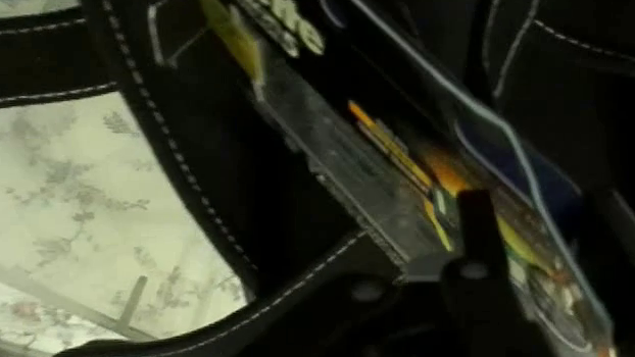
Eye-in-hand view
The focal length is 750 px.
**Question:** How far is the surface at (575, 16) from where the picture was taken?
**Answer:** 327 mm.

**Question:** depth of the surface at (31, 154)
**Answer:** 652 mm.

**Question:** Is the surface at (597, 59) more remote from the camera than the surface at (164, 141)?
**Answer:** Yes.

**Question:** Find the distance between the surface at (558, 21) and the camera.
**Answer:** 326 mm.

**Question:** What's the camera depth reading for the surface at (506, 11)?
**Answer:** 309 mm.

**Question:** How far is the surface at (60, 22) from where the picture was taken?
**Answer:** 270 mm.

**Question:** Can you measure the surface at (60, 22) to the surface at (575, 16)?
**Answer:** 214 mm.

